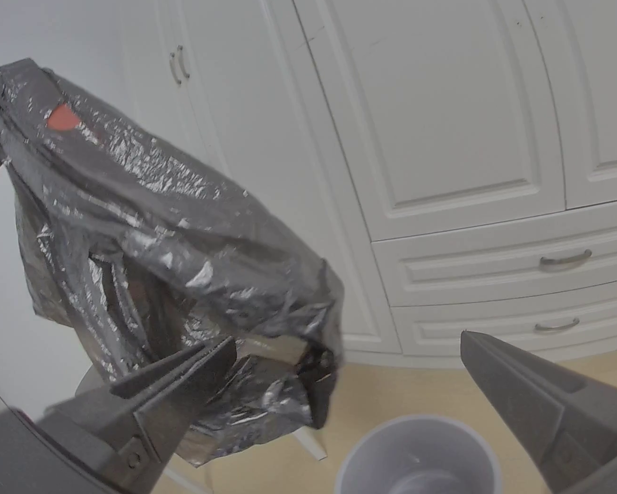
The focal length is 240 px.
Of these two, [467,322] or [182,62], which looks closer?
[467,322]

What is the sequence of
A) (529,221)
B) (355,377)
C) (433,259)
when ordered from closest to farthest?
1. (529,221)
2. (433,259)
3. (355,377)

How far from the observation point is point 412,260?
0.493m

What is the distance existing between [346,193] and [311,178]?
0.087 meters

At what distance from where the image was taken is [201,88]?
1.833 ft

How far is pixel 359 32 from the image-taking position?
1.085ft

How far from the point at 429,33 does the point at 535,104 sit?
214 mm

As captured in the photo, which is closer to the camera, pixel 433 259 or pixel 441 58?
pixel 441 58

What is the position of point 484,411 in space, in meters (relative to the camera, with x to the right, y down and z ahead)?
(0.404, 0.415, 0.444)

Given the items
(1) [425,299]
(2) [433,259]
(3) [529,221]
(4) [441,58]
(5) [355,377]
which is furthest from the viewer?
(5) [355,377]

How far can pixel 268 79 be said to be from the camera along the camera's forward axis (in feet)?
1.510

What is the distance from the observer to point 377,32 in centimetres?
31.7

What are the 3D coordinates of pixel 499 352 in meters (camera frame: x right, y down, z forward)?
(0.063, 0.039, 0.066)

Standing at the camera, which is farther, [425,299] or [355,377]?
[355,377]

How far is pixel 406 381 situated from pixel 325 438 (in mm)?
275

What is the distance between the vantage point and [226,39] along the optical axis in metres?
0.459

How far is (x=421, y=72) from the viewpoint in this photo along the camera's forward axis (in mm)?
317

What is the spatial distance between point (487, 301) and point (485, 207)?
8.71 inches

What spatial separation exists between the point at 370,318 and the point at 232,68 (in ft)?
2.378

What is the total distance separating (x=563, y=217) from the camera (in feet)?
0.964

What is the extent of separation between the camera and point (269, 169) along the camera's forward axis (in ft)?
1.863

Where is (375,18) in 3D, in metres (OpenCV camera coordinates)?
(0.105, -0.396, 0.305)

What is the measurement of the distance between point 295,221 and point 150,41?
799 mm
